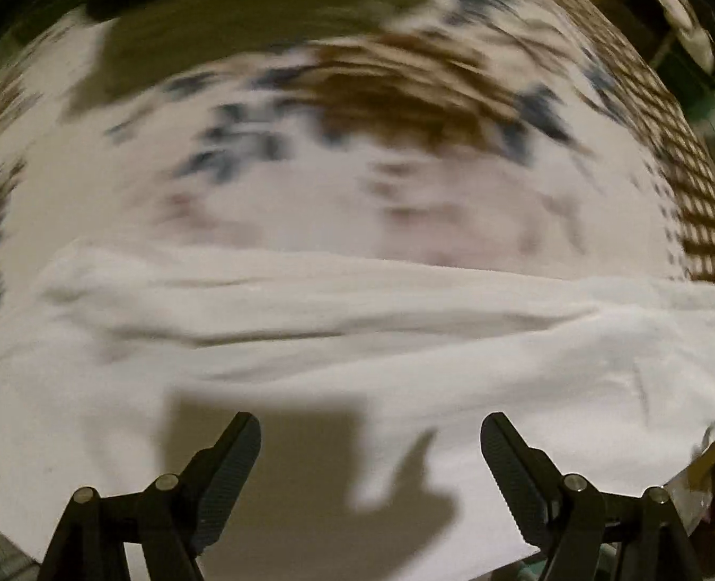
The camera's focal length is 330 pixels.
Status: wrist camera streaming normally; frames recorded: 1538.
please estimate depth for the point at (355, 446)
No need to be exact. approximately 0.13 meters
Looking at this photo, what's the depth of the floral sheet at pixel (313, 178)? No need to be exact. approximately 0.14 meters
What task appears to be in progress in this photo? Handling or arranging fabric
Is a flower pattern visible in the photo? Yes, a flower pattern is visible in the photo.
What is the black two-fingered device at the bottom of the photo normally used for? It is normally used for grasping and holding objects.
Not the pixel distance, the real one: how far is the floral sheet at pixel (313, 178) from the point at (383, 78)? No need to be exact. approximately 0.08 meters
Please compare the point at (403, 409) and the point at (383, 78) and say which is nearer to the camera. the point at (403, 409)
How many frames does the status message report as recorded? 1538 frames
